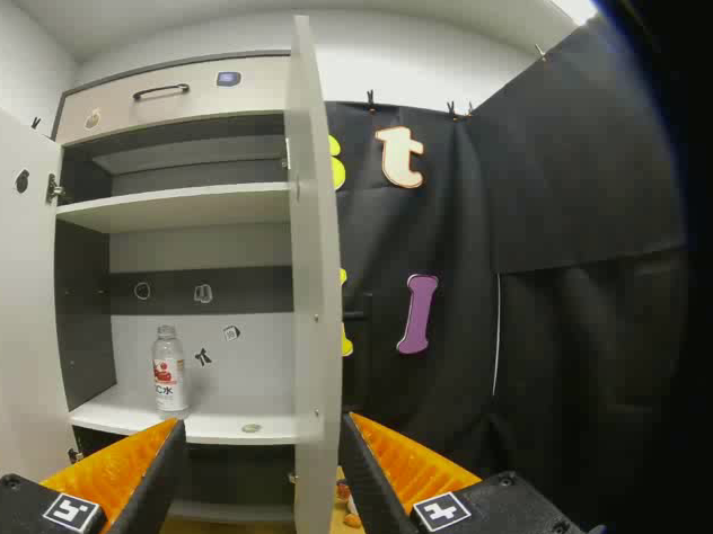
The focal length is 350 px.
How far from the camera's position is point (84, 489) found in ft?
0.179

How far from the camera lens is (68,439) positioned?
0.369 metres

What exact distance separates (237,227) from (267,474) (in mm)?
634

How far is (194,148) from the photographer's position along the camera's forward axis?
0.633 meters

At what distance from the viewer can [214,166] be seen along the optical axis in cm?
73.9

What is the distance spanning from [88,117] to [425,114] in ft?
3.943

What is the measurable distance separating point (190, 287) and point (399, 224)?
70.5cm

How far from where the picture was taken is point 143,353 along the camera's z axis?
667 mm

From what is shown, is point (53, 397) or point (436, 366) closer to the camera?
point (53, 397)

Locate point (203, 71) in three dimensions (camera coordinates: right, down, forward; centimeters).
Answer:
(-24.3, -44.2, 49.4)

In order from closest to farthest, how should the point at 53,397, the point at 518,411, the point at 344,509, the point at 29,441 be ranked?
1. the point at 29,441
2. the point at 53,397
3. the point at 344,509
4. the point at 518,411

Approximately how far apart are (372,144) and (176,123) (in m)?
0.775

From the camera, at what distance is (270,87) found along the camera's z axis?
1.692ft

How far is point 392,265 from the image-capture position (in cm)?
110.4

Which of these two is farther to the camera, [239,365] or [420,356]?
[420,356]

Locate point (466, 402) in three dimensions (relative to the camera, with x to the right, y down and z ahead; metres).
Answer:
(0.448, 0.536, 1.122)

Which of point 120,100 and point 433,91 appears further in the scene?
point 433,91

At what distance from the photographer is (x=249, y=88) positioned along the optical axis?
0.508 metres

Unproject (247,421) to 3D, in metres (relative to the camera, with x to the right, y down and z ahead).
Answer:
(-0.185, 0.321, 0.540)

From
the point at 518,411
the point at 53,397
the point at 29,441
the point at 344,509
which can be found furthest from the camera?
the point at 518,411

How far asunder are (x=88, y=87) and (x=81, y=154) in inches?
7.43

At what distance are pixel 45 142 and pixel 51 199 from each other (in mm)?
136

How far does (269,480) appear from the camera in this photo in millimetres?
551
